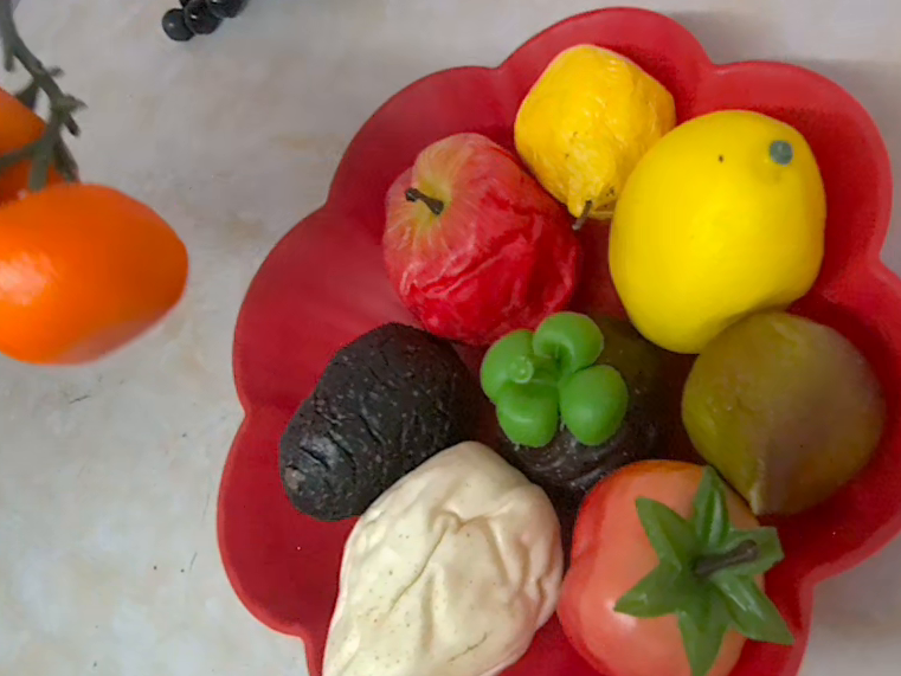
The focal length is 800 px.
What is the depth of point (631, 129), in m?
0.270
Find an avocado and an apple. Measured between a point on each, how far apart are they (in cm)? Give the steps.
Avocado: pixel (396, 399), depth: about 27.1 cm
Apple: pixel (482, 251), depth: about 27.4 cm
Gap across the image: about 5.6 cm
Depth gap = 27.4 - 27.1 = 0.3 cm
Total distance = sqrt(gap across the image^2 + depth gap^2) = sqrt(5.6^2 + 0.3^2) = 5.6 cm
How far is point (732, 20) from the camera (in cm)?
33.7
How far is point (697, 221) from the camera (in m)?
0.225
